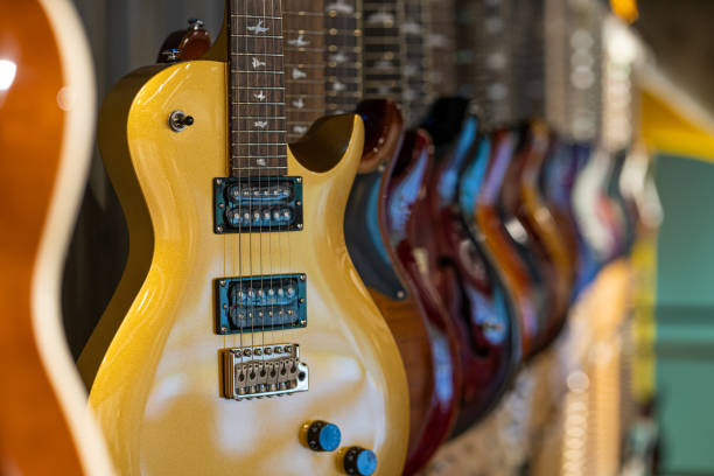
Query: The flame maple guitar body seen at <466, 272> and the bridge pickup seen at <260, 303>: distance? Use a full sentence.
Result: The distance of the flame maple guitar body seen at <466, 272> from the bridge pickup seen at <260, 303> is about 1.6ft.
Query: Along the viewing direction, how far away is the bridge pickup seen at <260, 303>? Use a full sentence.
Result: The camera sees the bridge pickup seen at <260, 303> at a depth of 5.0ft.
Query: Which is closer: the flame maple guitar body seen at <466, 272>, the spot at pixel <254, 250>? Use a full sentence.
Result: Of the flame maple guitar body seen at <466, 272> and the spot at pixel <254, 250>, nearest the camera position is the spot at pixel <254, 250>.
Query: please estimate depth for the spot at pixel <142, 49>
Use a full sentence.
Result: The camera is separated from the spot at pixel <142, 49> by 5.5ft.
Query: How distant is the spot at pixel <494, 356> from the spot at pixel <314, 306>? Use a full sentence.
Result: The actual distance between the spot at pixel <314, 306> and the spot at pixel <494, 356> is close to 1.5ft.
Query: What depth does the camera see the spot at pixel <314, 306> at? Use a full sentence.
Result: The spot at pixel <314, 306> has a depth from the camera of 5.1ft.
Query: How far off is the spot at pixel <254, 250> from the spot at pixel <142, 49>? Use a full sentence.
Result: The actual distance between the spot at pixel <142, 49> and the spot at pixel <254, 250> is close to 1.0ft.
